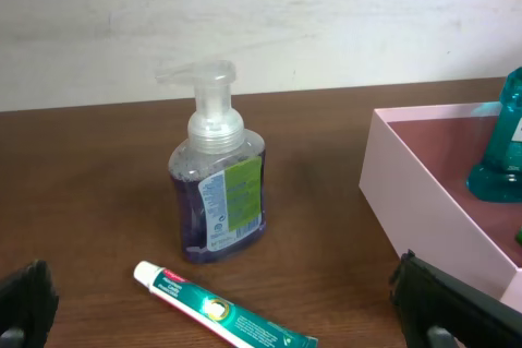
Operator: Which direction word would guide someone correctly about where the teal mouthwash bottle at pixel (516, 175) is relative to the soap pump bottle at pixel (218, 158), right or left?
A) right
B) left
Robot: A)
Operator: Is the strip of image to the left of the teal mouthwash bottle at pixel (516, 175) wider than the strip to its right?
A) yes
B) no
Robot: A)
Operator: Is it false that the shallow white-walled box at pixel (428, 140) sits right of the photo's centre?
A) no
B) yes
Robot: A)
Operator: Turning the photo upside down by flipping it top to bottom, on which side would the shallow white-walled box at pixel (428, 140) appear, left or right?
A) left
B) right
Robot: B)
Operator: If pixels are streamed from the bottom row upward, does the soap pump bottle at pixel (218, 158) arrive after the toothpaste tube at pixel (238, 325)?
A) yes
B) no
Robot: A)
